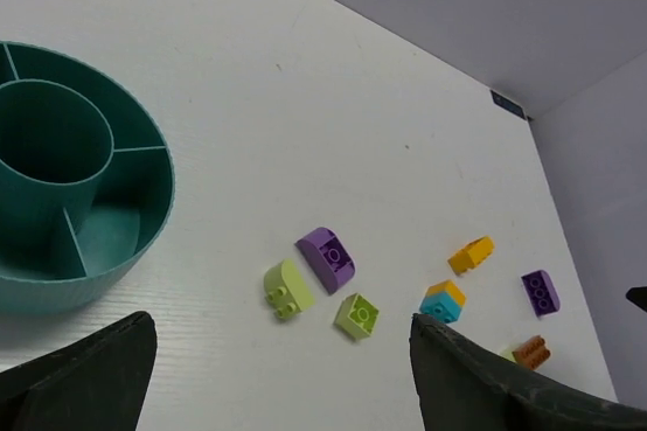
Query: Does the purple brick at (320, 247) exceed the width that fits between gripper fingers opened to 7 centimeters? Return a boolean.
Result: false
Query: Express, in the camera's frame, the shift needed to bring the cyan lego brick at (439, 305) to the location of the purple brick at (320, 247): left/right, up/down, forward/back. No need to be exact.
Result: 14 centimeters to the left, 6 centimeters up and 6 centimeters back
